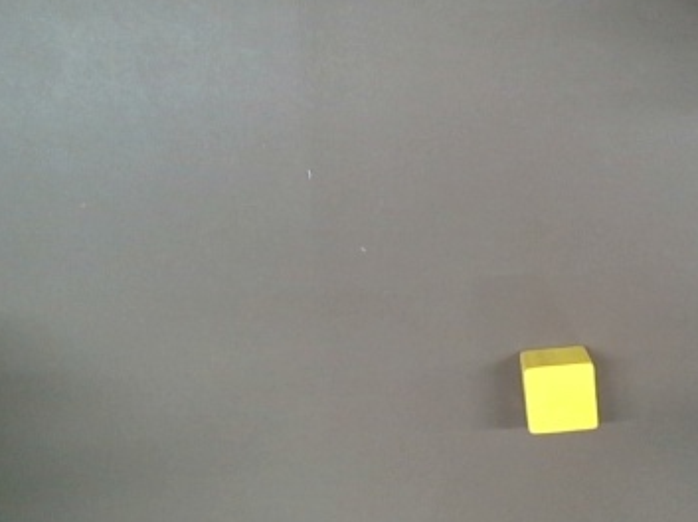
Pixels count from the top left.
the spot at pixel (390, 380) distance to camera: 0.593 metres.
closer to viewer the spot at pixel (532, 42) vs the spot at pixel (101, 495): The spot at pixel (532, 42).
the spot at pixel (52, 277) camera depth: 0.627 metres.
depth reading for the spot at pixel (495, 499): 0.593 metres.
the spot at pixel (4, 333) depth estimate: 0.642 metres.
the spot at pixel (362, 362) depth estimate: 0.595 metres.
distance between the spot at pixel (362, 362) and the spot at pixel (390, 380): 0.025 metres.
